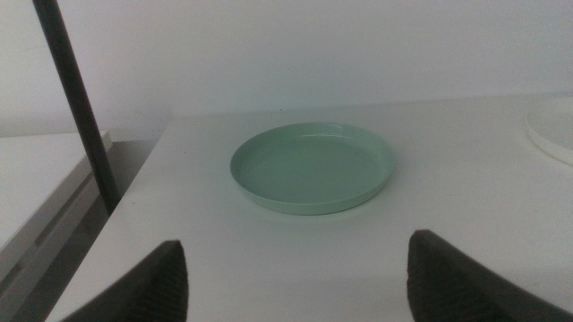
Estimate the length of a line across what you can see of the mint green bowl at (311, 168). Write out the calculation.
Actual span ~ 18.4 cm
Opposite edges: (231, 168), (392, 168)
Span in the image = 392 - 231 = 161 px
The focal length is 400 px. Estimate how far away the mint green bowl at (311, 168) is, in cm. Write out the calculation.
Distance from the camera = focal length * actual span / span in the image = 400 * 18.4 / 161 = 45.7 cm
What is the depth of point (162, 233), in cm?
40.1
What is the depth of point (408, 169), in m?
0.468
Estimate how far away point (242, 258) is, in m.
0.360
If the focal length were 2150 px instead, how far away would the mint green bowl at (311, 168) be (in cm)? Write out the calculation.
Distance from the camera = focal length * actual span / span in the image = 2150 * 18.4 / 161 = 245.7 cm
